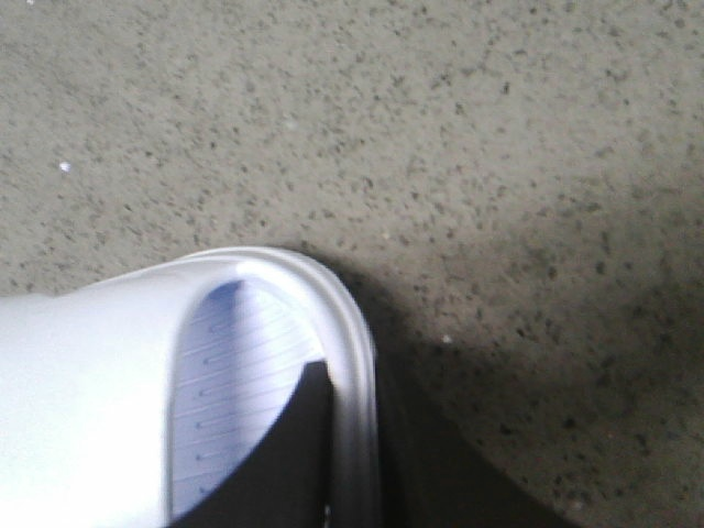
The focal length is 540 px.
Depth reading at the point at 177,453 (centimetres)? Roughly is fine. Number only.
14
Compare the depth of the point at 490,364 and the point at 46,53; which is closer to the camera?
point at 490,364
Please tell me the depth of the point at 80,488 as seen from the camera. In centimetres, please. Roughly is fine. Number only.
14
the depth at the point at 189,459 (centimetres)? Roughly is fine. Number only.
14
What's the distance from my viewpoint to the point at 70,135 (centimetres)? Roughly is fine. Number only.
23
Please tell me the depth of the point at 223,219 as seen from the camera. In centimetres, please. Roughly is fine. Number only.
18
